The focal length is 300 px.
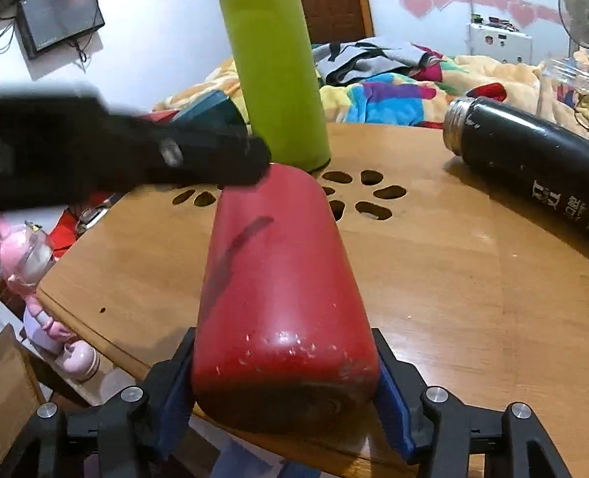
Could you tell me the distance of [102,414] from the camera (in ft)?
0.19

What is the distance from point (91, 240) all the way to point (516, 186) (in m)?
0.38

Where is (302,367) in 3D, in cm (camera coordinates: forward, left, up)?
(7.1, -0.2, -3.2)

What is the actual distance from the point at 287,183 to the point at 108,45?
1606mm

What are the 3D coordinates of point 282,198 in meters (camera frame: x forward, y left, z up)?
(0.125, 0.005, 0.017)

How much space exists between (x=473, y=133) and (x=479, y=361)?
0.17m

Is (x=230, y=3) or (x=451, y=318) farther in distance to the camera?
(x=230, y=3)

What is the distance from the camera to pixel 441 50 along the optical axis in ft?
5.24

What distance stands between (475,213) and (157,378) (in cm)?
20.8

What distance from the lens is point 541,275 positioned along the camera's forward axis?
13.7 cm

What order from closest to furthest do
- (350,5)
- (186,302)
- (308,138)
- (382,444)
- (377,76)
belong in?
1. (382,444)
2. (186,302)
3. (308,138)
4. (377,76)
5. (350,5)

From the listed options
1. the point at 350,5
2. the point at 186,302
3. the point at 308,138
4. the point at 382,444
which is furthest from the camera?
the point at 350,5

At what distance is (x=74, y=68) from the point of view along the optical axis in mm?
949

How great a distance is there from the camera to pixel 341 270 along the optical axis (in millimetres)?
104

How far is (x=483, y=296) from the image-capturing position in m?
0.14

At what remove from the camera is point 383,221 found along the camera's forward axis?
0.20m

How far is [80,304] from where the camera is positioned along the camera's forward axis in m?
0.18

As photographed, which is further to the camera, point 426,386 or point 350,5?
point 350,5

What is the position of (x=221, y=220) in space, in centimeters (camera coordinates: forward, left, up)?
(12.5, 3.0, 0.8)

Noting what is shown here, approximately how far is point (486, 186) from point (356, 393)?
0.675 feet

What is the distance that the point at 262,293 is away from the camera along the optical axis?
0.09 m

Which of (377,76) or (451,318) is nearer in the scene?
(451,318)

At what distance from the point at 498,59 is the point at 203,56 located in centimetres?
179.2
